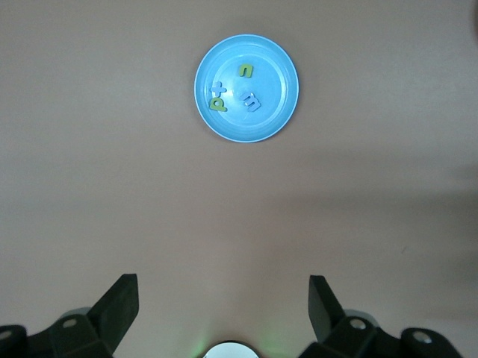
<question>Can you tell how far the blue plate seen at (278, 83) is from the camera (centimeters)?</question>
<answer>Around 56 centimeters.</answer>
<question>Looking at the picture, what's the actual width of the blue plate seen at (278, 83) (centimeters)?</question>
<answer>20 centimeters, roughly.</answer>
